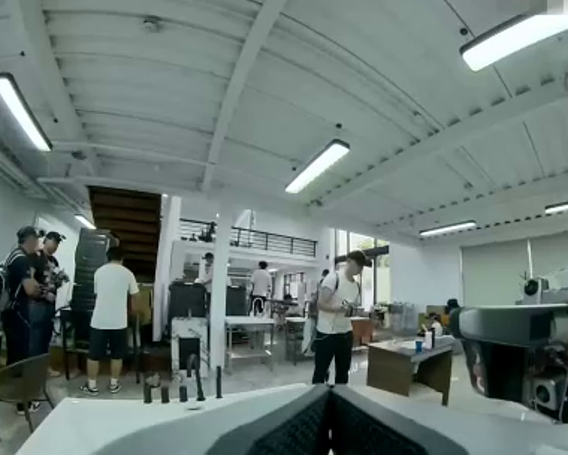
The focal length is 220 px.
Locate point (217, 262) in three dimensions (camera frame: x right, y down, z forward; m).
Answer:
(-0.997, 0.498, 3.341)

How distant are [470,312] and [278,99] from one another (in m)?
2.202

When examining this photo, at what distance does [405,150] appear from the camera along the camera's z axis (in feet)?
7.553

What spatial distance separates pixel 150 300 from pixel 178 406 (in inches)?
94.88

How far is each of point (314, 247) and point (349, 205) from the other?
63.51 inches

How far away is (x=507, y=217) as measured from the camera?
3393 millimetres

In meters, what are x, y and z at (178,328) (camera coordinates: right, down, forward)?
(-1.328, 1.166, 2.508)

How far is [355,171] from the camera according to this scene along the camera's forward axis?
2.946m

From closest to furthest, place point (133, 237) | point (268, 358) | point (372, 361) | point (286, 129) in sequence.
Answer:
point (372, 361)
point (286, 129)
point (268, 358)
point (133, 237)

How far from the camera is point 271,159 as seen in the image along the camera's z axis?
2.914 metres

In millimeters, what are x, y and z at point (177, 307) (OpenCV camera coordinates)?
(-1607, 1108, 3103)

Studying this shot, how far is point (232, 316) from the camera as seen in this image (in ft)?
11.011

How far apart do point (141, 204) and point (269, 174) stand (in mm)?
2306

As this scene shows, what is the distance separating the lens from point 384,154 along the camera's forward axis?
2.500 meters

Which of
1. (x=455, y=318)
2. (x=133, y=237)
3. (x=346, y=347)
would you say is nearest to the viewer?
(x=455, y=318)

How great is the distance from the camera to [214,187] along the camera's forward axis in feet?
11.924

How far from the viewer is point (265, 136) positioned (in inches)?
98.30

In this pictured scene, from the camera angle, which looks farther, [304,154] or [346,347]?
[304,154]

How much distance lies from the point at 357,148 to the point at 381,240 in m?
3.108

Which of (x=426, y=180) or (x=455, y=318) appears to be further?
(x=426, y=180)

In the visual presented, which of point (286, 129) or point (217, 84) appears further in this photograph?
point (286, 129)

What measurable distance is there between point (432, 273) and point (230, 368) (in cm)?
510.0

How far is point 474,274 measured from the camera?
13.864 ft
